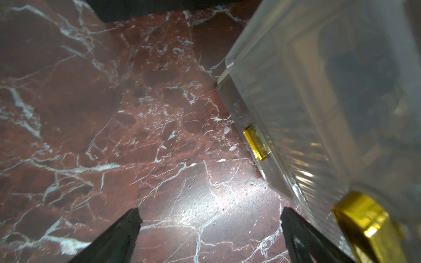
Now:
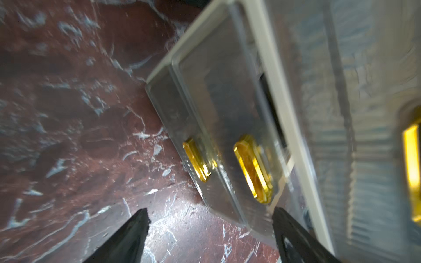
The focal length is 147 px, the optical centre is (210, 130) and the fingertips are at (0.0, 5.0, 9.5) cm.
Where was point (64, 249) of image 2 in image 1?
[175, 180]
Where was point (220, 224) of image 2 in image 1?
[277, 202]
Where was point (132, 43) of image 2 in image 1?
[212, 49]
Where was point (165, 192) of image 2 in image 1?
[230, 163]
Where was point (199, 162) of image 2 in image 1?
[256, 145]
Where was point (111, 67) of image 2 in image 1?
[199, 70]
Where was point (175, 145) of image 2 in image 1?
[238, 129]
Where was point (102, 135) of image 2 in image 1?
[193, 118]
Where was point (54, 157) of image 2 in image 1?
[170, 129]
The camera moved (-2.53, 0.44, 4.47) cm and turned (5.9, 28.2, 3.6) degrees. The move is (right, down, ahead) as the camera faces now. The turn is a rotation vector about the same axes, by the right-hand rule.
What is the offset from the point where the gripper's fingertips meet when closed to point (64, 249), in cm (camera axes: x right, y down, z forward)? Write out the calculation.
In image 1: (175, 180)
Lens distortion: small
Corrected for the turn = (175, 180) rotated by (-5.9, -28.2, -3.6) degrees = (80, 222)
Shift in y = 222 - 249 = -27 px
Pixels from centre = 222 - 130 = 92 px
Depth = (focal length * move down - pixels from centre * move ahead) / shift = (147 * 0.44 - 92 * 4.47) / (-27) = (64.68 - 411.24) / (-27) = -346.56 / (-27) = 12.8 cm
Right of the camera ≈ -12.7 cm
Down from the camera ≈ 9.7 cm
Offset = (right, down, depth) - fingertips = (-12.7, 9.7, 12.8) - (0.0, 5.0, 9.5) = (-12.7, 4.7, 3.3) cm
Between the fingers? no
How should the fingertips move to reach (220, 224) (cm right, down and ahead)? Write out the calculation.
In image 1: (277, 202)
Lens distortion: small
Corrected for the turn = (277, 202) rotated by (-5.9, -28.2, -3.6) degrees = (206, 212)
Shift in x = 206 - 220 = -14 px
Pixels from centre = 206 - 210 = -4 px
Depth = (focal length * move right - pixels from centre * move ahead) / shift = (147 * (-2.53) - (-4) * 4.47) / (-14) = (-371.91 - (-17.88)) / (-14) = -354.03 / (-14) = 25.3 cm
Right of the camera ≈ 1.8 cm
Down from the camera ≈ 15.1 cm
Offset = (right, down, depth) - fingertips = (1.8, 15.1, 25.3) - (0.0, 5.0, 9.5) = (1.8, 10.1, 15.8) cm
Between the fingers? no
